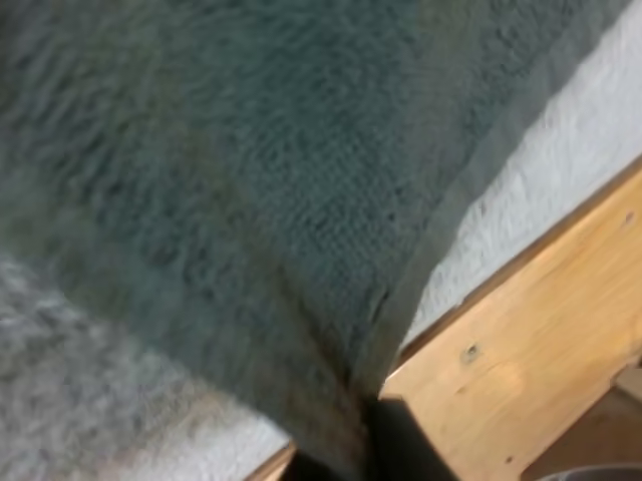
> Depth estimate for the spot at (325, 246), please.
Close to 0.111 metres.
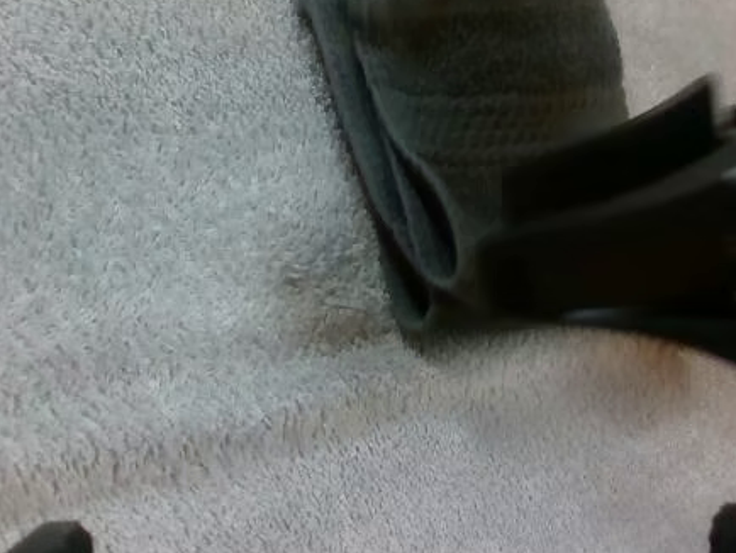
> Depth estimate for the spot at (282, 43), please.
Close to 0.357 metres.
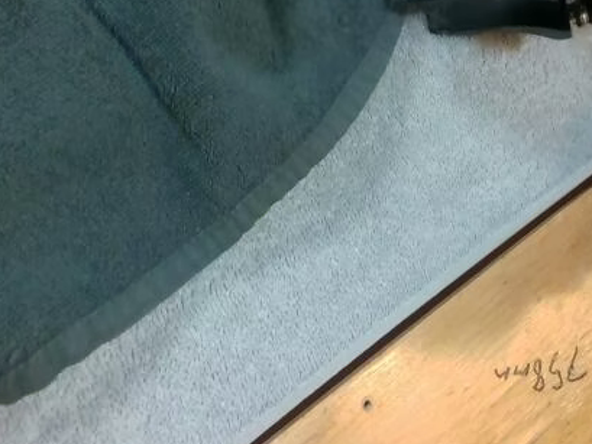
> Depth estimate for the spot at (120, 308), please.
Close to 0.354 metres.
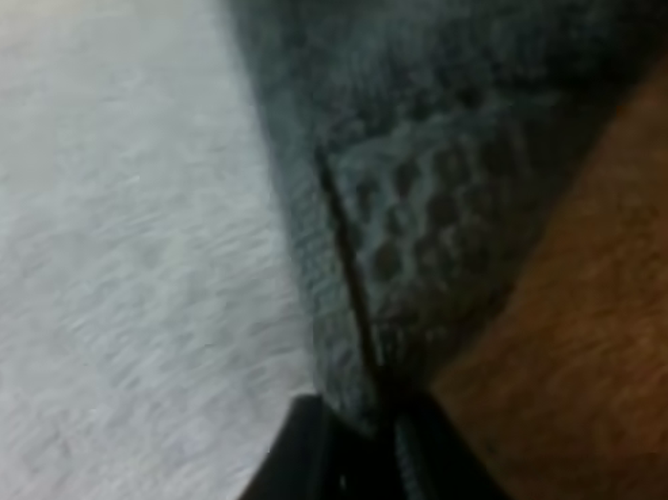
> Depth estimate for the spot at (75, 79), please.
Close to 0.209 metres.
